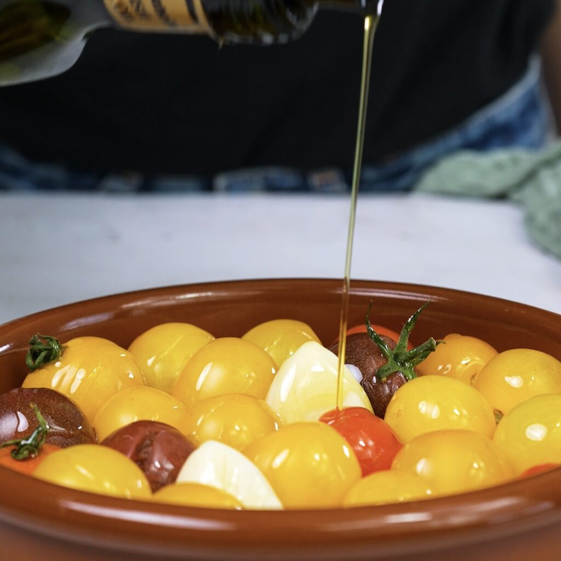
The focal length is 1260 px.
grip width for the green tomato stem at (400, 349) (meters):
0.021
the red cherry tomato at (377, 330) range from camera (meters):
0.381
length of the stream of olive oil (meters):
0.107
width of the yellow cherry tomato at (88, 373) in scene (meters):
0.032
